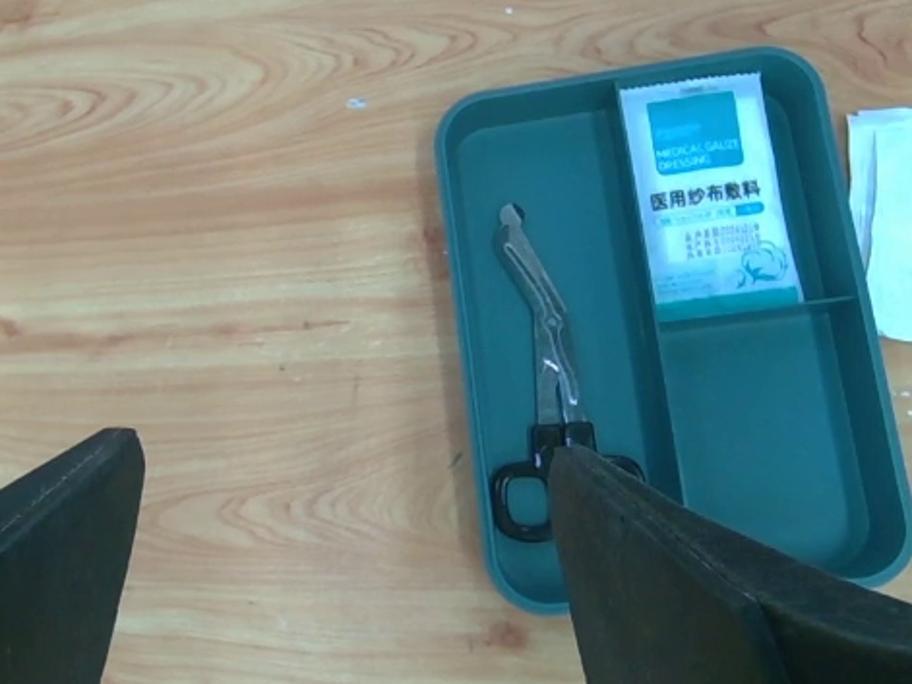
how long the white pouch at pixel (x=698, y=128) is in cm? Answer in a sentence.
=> A ruler laid along the white pouch at pixel (x=698, y=128) would read about 9.8cm.
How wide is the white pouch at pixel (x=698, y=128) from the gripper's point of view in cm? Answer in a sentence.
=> In reality, the white pouch at pixel (x=698, y=128) is 5.7cm wide.
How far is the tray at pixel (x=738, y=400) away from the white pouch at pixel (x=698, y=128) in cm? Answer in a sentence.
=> The real-world distance between the tray at pixel (x=738, y=400) and the white pouch at pixel (x=698, y=128) is approximately 11.4cm.
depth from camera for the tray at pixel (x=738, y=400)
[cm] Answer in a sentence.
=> The camera depth at the tray at pixel (x=738, y=400) is 34.3cm.
